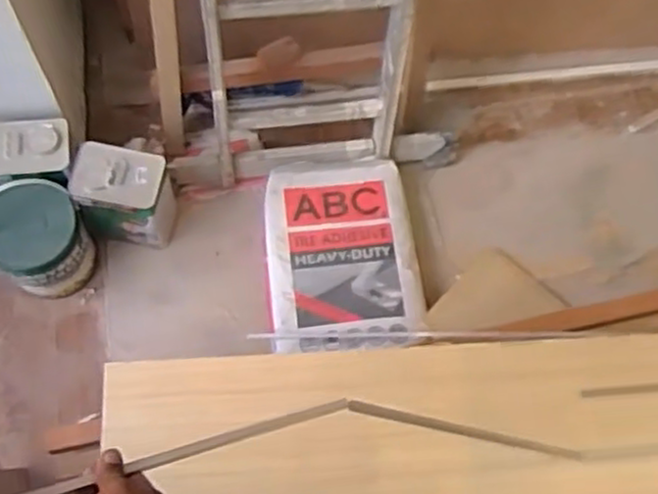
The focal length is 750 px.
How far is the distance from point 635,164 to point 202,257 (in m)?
0.960

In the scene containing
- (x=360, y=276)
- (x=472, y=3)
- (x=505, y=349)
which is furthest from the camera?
(x=472, y=3)

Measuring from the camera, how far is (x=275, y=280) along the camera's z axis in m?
1.423

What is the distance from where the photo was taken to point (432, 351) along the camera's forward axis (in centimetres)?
126.2

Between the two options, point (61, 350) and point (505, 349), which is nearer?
point (505, 349)

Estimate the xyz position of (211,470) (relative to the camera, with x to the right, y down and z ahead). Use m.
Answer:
(-0.177, 0.337, 1.119)

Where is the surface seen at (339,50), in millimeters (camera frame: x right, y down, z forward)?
(21, -389, 1478)

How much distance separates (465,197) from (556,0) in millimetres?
470

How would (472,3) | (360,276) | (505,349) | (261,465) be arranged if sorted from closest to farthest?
(261,465) → (505,349) → (360,276) → (472,3)

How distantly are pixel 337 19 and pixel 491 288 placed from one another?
60.7 cm

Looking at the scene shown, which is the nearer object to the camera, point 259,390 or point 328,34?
point 259,390

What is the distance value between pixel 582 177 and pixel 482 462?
2.467 ft

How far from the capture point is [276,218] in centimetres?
145.1

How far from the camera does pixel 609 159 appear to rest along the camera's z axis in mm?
1655

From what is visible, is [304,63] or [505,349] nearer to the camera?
[505,349]

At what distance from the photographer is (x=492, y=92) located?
1.700 m

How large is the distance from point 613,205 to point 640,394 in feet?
1.694

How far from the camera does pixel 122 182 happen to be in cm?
130.3

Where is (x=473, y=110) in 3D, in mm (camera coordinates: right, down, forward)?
(321, -305, 1675)

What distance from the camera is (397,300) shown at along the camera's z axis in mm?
1408

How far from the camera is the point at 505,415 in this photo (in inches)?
48.05

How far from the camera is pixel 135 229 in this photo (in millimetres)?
1395

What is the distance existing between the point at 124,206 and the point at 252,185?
1.036 feet
